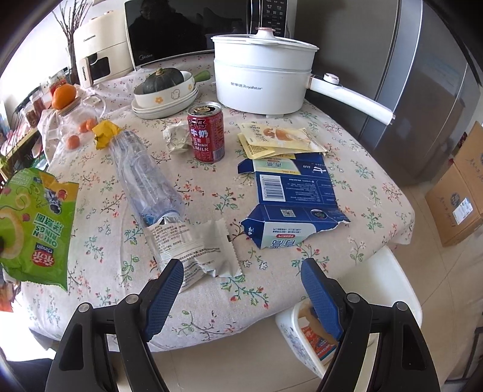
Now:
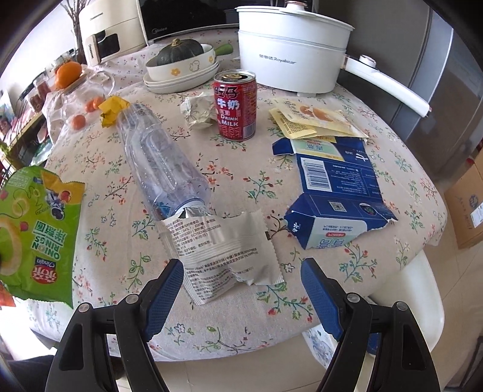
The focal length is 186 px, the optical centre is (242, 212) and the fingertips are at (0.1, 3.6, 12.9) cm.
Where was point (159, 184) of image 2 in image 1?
[145, 200]
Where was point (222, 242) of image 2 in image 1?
[190, 241]
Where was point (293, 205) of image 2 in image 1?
[250, 214]
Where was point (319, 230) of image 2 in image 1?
[269, 233]
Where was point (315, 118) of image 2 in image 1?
[275, 139]
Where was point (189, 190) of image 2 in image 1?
[168, 204]
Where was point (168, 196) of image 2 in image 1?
[152, 208]
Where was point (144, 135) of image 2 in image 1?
[133, 161]
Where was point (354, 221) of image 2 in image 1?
[302, 224]
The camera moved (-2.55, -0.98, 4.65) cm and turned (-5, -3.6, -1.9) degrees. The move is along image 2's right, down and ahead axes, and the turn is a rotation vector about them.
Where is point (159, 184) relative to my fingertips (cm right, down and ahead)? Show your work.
Same point in image 1: (145, 200)
Lens distortion: too large to triangulate
Estimated depth: about 14.2 cm
Right of the camera: about -6.9 cm
Down from the camera: about -2.3 cm
From the fingertips = (right, down, depth) - fingertips = (-6.9, -2.3, 14.2) - (0.1, 3.6, 12.9) = (-7.0, -5.9, 1.3) cm
Would closing now pinch that exact spot? no
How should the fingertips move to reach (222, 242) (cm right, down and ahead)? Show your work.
Same point in image 1: (190, 241)
Lens distortion: too large to triangulate
Estimated depth: about 13.0 cm
Right of the camera = (x - centre x) * depth / focal length = (222 - 242) * 13.0 / 186 = -1.4 cm
Down from the camera = (y - centre y) * depth / focal length = (242 - 212) * 13.0 / 186 = 2.1 cm
From the fingertips = (right, down, depth) - fingertips = (-1.4, 2.1, 13.0) - (0.1, 3.6, 12.9) = (-1.5, -1.5, 0.1) cm
Would closing now pinch that exact spot? maybe
